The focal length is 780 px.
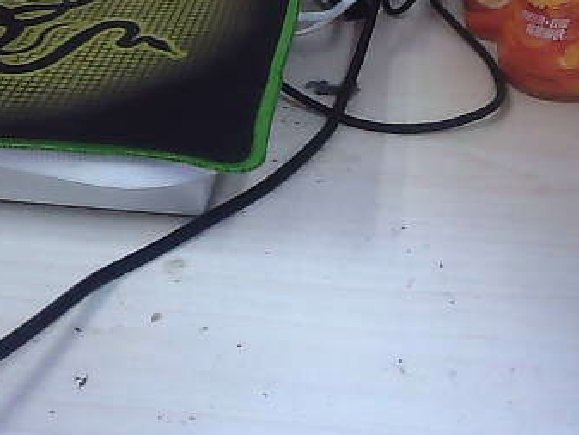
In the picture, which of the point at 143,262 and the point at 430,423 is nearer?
the point at 430,423

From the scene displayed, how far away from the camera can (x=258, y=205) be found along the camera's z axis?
0.355m

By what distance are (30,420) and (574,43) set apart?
0.317 meters

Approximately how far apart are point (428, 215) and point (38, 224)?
17.2 cm

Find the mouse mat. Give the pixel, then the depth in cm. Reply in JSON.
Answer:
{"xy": [18, 33], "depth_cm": 34.2}

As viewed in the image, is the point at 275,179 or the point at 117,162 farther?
the point at 275,179

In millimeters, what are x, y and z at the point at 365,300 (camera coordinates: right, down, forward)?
(30, 33, 310)

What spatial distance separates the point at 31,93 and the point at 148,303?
93mm

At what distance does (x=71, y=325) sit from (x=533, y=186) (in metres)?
0.218

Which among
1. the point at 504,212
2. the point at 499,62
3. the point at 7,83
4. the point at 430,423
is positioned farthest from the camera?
the point at 499,62

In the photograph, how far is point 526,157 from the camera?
388 mm

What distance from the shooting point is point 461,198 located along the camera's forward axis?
361 mm

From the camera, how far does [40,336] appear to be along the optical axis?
294 mm

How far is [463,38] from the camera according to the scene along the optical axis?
48.7cm

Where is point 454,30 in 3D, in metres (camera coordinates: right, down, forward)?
(0.105, -0.120, 0.495)

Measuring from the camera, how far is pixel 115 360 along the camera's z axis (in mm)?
285

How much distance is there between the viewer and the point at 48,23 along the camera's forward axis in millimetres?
350

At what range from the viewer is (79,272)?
1.048 ft

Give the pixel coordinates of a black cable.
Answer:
(86, 289)
